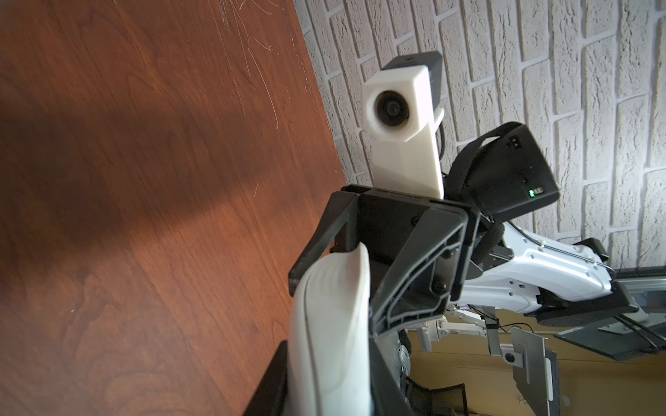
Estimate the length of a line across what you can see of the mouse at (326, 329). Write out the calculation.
Physical size ~ 2.5 cm
Edge pixels: (290, 329), (368, 329)
Apparent size = 368 - 290 = 78 px
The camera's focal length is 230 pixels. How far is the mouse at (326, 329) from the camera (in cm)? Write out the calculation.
Depth = focal length * physical size / apparent size = 230 * 2.5 / 78 = 7.4 cm
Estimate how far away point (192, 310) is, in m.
0.215
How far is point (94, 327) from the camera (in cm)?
15.6
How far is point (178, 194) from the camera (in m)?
0.222
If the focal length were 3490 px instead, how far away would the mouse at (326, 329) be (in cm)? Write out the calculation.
Depth = focal length * physical size / apparent size = 3490 * 2.5 / 78 = 111.9 cm
